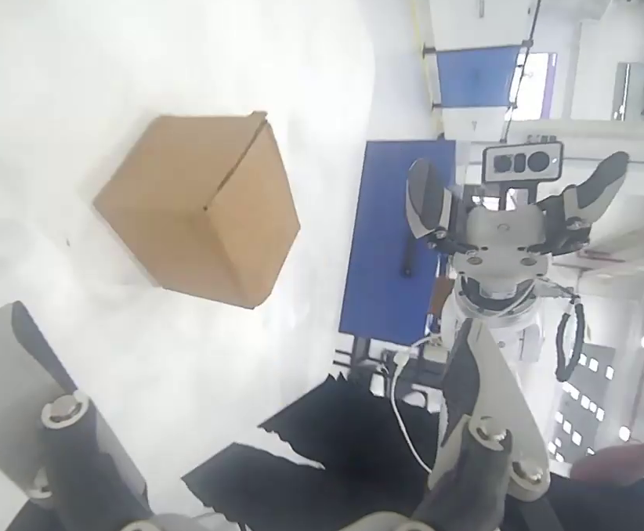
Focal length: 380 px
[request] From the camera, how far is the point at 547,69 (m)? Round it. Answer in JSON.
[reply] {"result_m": 6.01}
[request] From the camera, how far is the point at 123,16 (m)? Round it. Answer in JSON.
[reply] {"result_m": 0.21}
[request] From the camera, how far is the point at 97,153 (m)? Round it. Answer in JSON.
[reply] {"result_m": 0.20}
